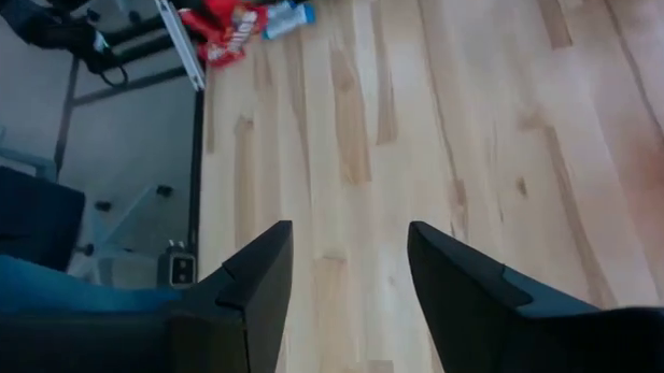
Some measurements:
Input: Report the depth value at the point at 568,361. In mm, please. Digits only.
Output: 50
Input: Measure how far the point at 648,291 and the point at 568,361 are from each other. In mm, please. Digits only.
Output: 408
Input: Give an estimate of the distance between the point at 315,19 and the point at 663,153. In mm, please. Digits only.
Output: 484
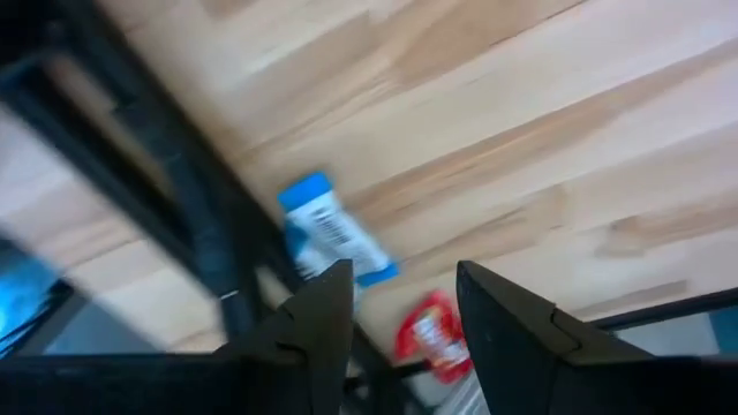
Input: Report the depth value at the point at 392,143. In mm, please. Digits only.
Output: 215
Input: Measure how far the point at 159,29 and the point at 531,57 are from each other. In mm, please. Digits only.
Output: 185
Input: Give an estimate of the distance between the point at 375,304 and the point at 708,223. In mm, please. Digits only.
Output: 231
